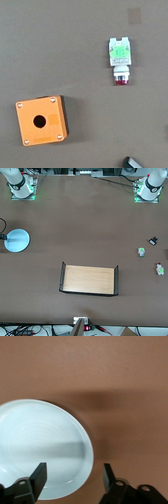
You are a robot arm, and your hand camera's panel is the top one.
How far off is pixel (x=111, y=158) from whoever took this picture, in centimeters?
61.8 centimeters
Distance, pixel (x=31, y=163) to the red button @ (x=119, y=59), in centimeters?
25.9 centimeters
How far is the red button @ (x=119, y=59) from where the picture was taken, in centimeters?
59.3 centimeters
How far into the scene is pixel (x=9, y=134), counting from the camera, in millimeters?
641 millimeters
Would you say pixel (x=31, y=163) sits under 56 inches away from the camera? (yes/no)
yes
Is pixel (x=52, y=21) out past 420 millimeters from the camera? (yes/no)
yes
